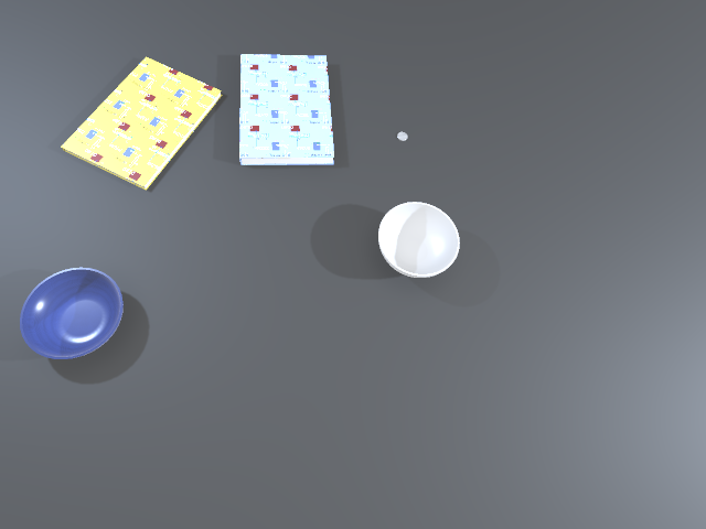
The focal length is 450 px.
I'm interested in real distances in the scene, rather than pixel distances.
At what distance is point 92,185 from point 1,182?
0.448 ft

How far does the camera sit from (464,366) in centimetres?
67.3

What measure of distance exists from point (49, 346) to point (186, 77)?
0.509 m

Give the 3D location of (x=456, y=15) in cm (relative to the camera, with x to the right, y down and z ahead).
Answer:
(22.3, -53.8, 96.9)

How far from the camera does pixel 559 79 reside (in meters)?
0.926

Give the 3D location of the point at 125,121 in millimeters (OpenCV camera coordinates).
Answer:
(-389, -244, 766)

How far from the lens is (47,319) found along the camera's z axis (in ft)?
2.067

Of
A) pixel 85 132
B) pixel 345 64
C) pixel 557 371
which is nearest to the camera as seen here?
pixel 557 371

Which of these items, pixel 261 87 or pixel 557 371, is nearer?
pixel 557 371

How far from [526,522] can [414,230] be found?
44.8 cm

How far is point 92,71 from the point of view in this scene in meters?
0.814

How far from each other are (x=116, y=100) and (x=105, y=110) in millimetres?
27

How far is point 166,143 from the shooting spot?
75.7 cm

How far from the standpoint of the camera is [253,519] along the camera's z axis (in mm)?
569

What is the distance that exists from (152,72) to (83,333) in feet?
1.581

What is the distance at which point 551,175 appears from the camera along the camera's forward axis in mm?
828

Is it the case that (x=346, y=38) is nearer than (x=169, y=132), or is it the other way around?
(x=169, y=132)

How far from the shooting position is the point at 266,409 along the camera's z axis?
2.037 ft

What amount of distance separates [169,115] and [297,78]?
237mm

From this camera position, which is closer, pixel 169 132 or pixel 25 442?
pixel 25 442

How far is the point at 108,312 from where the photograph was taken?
0.646 metres

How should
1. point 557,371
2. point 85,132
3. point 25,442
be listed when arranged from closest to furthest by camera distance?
1. point 25,442
2. point 557,371
3. point 85,132

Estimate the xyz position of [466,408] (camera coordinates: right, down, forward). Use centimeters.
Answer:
(16.4, 20.9, 64.9)
